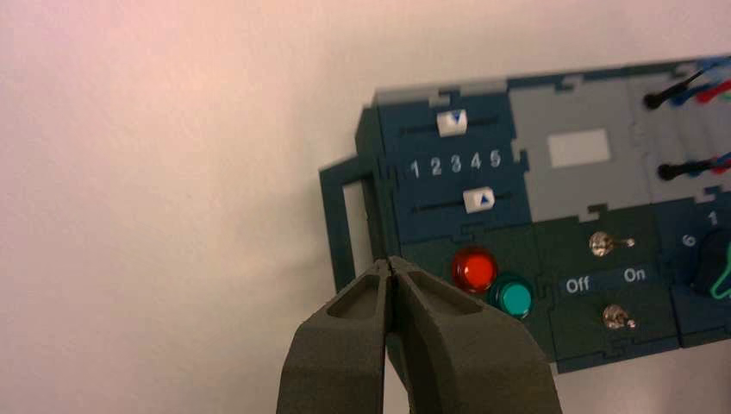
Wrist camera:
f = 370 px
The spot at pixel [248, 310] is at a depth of 12.6 in.
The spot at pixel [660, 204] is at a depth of 11.1 in.
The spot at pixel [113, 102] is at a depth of 12.6 in.
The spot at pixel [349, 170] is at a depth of 10.7 in.
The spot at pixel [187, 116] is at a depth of 12.8 in.
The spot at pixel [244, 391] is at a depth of 12.5 in.
